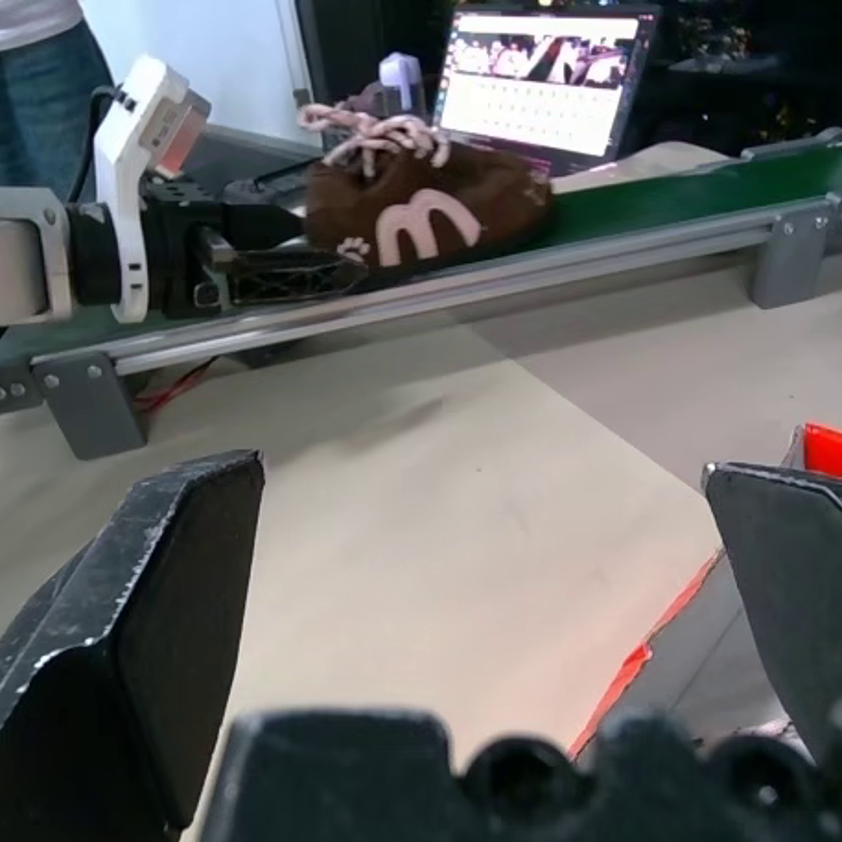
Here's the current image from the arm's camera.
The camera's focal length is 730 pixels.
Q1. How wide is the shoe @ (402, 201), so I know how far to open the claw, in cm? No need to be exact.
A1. 8 cm

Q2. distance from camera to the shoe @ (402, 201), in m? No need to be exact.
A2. 0.41 m

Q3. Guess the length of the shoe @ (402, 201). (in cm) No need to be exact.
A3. 14 cm

